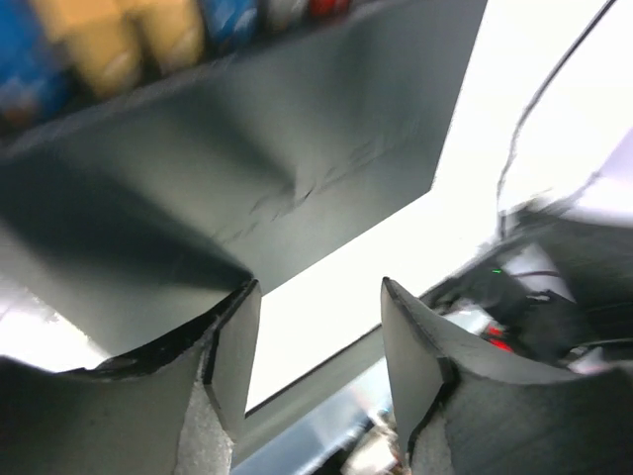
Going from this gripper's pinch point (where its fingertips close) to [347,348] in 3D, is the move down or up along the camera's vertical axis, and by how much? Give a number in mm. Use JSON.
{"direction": "down", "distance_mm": 92}

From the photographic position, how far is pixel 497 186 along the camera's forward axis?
34.1 cm

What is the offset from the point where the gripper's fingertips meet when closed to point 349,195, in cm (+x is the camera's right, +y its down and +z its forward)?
(1.2, -3.6, 0.2)

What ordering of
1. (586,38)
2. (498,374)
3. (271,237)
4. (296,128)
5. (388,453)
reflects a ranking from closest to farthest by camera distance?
(498,374) → (296,128) → (271,237) → (586,38) → (388,453)

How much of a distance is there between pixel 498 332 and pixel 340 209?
0.415 metres

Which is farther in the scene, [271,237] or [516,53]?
[516,53]

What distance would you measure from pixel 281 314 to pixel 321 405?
27.1 cm

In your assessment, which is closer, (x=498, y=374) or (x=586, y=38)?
(x=498, y=374)

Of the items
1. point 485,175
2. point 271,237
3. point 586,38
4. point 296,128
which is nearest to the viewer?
point 296,128

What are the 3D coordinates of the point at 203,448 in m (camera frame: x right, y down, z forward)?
(-0.027, 0.047, 0.086)

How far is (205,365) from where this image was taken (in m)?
0.088

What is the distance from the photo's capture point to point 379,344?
0.445m

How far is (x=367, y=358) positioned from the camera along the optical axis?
450 millimetres

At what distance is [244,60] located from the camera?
0.287 ft

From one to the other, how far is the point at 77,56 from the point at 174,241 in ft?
0.168

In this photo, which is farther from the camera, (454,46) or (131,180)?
(454,46)

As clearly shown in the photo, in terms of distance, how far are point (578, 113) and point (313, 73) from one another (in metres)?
0.343

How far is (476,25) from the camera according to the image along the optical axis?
0.130 meters

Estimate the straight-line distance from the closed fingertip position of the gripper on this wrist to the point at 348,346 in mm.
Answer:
262

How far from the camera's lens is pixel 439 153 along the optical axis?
0.575ft

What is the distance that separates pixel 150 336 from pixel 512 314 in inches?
18.04

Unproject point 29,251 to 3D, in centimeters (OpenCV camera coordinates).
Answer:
(-6.5, 0.3, 8.5)

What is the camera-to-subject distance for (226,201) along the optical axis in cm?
11.3

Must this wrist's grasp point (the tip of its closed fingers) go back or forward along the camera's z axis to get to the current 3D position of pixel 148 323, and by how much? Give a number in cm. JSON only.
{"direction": "back", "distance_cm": 2.2}

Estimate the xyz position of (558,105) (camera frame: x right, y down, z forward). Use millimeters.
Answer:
(185, -105, 301)

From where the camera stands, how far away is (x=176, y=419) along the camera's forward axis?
0.071m

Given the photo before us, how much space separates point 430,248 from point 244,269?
0.237m
